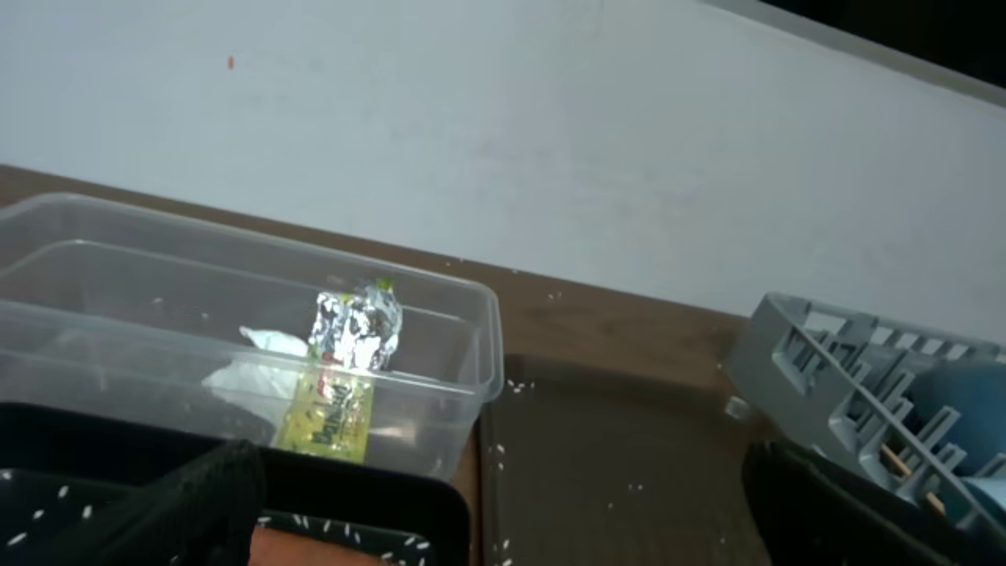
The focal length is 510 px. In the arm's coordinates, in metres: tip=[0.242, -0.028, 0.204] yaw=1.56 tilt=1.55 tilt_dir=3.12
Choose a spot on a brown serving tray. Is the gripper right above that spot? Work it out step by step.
Brown serving tray: at (613, 489)
Spot straight below the gripper: below the picture
Offset right in the picture ≈ 0.148 m
Offset up in the picture ≈ 0.200 m
Picture right, in the arm's axes = (cos(yaw), sin(yaw)) = (cos(1.56), sin(1.56)) = (0.011, 1.000)
Picture up, in the arm's axes = (-sin(yaw), cos(yaw)) = (-1.000, 0.011)
Move = offset right × picture right + offset up × picture up = 0.148 × (0.011, 1.000) + 0.200 × (-1.000, 0.011) = (-0.198, 0.150) m
Target = tip + move = (0.242, -0.028) + (-0.198, 0.150) = (0.044, 0.122) m
Length of the move = √((-0.198)² + 0.150²) = 0.248 m
Lined up (within 0.02 m)? 0.248 ≥ 0.02, so no
